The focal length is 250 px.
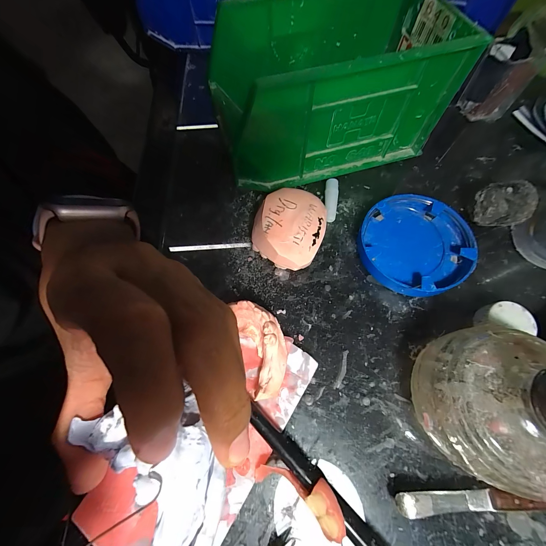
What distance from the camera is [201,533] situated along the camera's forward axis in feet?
0.225

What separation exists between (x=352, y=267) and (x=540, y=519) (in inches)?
6.57

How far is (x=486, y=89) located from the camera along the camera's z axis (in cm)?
22.6

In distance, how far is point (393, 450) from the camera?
0.147 meters

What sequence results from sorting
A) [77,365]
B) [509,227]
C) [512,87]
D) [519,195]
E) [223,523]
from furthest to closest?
[512,87], [509,227], [519,195], [223,523], [77,365]

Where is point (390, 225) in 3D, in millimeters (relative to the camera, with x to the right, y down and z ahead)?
(94, -39, 202)

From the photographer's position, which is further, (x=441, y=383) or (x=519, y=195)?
(x=519, y=195)

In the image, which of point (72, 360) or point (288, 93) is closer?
point (72, 360)

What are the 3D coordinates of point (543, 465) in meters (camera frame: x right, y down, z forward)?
(0.111, 0.079, 0.103)

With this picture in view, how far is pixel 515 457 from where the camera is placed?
0.348ft

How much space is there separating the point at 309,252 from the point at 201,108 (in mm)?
222

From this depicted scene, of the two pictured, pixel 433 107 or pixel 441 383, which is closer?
pixel 441 383

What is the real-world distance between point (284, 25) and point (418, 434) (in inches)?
11.68

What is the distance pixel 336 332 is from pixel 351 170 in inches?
5.55

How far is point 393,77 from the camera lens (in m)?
0.156

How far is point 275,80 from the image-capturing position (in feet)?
0.455

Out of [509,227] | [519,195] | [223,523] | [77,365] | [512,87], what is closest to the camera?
[77,365]

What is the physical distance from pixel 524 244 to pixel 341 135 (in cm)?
15.9

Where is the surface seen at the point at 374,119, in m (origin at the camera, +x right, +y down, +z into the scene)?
(0.074, -0.112, 0.183)

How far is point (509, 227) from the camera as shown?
0.647 feet

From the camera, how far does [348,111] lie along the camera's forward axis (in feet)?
0.558

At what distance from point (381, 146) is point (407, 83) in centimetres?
5.2

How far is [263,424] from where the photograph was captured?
144 millimetres
